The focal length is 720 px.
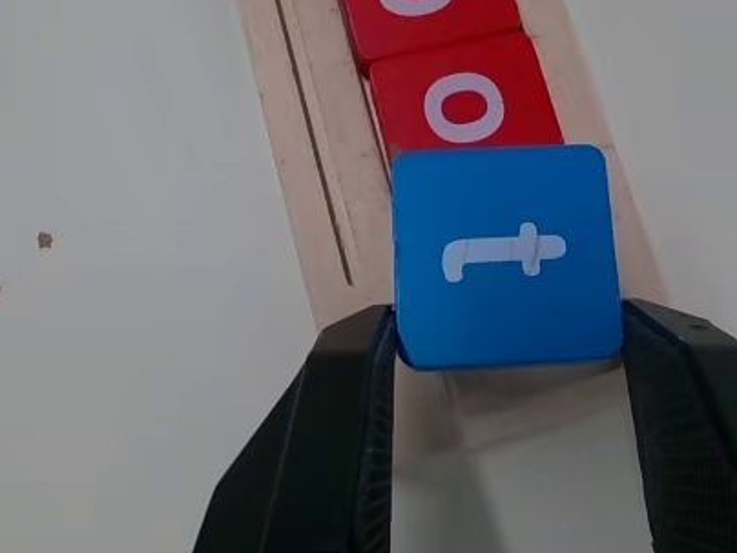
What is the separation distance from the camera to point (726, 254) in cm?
12.5

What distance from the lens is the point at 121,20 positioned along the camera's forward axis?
0.15 metres

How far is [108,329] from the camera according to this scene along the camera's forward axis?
138 mm

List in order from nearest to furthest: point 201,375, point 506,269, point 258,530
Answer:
point 258,530 → point 506,269 → point 201,375

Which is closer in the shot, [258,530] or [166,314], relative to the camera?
[258,530]

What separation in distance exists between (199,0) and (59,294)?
2.51 inches

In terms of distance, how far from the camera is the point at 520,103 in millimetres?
120

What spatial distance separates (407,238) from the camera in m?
0.10

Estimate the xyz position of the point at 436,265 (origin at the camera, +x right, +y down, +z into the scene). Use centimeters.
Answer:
(0.9, -0.2, 9.6)

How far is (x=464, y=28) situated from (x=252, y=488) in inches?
3.48

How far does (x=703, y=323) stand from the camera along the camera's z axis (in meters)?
0.08

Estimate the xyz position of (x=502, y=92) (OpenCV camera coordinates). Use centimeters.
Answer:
(2.3, -3.1, 12.0)

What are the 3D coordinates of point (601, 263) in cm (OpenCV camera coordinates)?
(3.1, -0.2, 9.3)

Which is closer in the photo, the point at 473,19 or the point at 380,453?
the point at 380,453

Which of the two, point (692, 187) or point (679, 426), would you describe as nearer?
point (679, 426)

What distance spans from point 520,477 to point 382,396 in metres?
0.05

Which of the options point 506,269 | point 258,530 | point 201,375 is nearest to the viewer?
point 258,530

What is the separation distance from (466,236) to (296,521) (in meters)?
0.05

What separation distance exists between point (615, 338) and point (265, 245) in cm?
6.8

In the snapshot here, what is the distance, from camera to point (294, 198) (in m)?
0.14

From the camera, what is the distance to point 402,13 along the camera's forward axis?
125 mm

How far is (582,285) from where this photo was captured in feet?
0.30

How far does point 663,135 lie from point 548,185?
46 millimetres
